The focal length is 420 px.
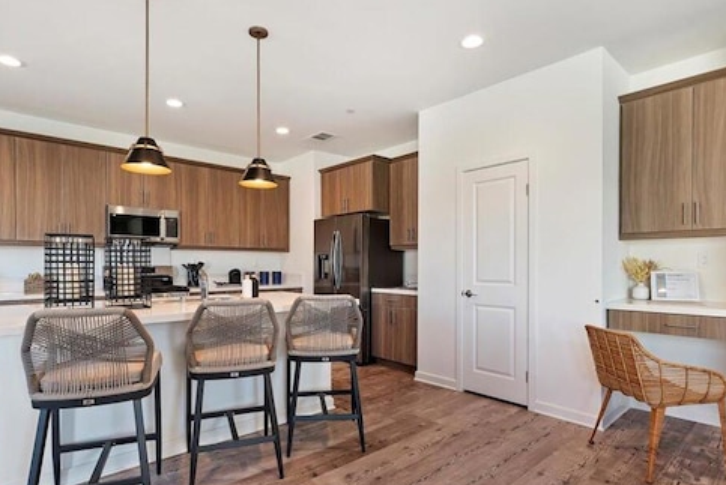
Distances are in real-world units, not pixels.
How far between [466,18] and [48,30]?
8.91 ft

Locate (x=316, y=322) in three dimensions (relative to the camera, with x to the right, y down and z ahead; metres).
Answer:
(-0.29, 0.49, 2.54)

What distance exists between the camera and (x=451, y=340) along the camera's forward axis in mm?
3945

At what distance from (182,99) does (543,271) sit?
11.6 feet

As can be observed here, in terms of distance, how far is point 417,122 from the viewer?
4660 millimetres

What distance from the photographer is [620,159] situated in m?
3.41

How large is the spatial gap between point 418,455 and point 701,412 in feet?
7.40

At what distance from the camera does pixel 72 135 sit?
4.54m

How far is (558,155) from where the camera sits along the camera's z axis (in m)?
3.35

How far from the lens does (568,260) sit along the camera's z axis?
3.24 m

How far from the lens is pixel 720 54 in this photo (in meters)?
3.27

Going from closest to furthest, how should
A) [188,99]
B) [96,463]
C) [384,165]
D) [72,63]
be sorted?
[96,463], [72,63], [188,99], [384,165]

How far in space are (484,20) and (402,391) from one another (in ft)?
9.79

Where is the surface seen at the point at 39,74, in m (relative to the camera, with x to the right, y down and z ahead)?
(-2.60, -1.34, 3.39)

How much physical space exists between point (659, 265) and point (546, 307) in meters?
0.96

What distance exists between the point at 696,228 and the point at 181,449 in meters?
3.75

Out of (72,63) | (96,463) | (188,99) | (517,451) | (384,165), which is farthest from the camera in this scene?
(384,165)

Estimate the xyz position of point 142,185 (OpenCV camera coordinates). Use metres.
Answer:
(-2.51, -0.63, 4.74)

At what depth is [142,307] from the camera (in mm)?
2466

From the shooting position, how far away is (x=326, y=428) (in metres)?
2.89

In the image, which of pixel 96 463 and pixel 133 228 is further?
pixel 133 228

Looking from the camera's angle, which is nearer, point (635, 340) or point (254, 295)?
point (635, 340)
